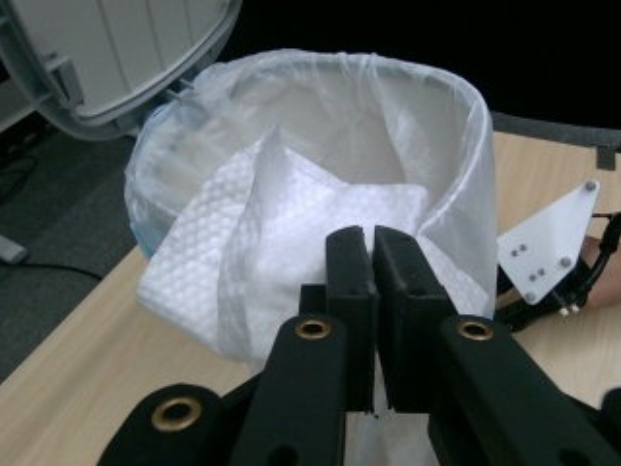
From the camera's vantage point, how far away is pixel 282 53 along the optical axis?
335 mm

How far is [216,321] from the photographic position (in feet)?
0.437

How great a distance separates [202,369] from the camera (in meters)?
0.434

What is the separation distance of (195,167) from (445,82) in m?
0.184

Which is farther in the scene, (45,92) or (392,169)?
(392,169)

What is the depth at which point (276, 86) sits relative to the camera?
0.342m

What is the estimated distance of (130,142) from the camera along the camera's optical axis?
2017 mm

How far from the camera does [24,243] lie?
1672 mm

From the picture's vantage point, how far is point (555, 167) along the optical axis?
531 mm

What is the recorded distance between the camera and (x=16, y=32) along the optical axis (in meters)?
0.187

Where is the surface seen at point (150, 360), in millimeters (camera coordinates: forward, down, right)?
(453, 135, -169)

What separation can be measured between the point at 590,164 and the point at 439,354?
57.8cm

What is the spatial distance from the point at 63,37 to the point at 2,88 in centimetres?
194.1

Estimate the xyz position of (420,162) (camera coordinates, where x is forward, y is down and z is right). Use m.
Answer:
(0.324, -0.055, 0.085)

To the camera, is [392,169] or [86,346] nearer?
[392,169]

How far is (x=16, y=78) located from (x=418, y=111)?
0.796 feet

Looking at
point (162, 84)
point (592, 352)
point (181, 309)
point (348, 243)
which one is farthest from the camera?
point (592, 352)
